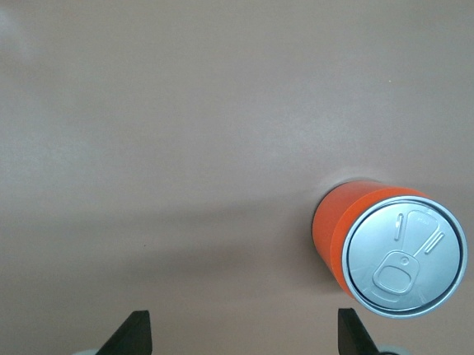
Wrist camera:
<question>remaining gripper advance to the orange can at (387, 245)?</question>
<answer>It's 246 mm.</answer>
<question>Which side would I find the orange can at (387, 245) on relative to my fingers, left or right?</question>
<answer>Should be right.</answer>
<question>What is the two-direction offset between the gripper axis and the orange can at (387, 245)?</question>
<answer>You'd move 171 mm right and 31 mm down.</answer>
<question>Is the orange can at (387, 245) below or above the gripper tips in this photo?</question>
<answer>The orange can at (387, 245) appears above the gripper tips in the photo.</answer>
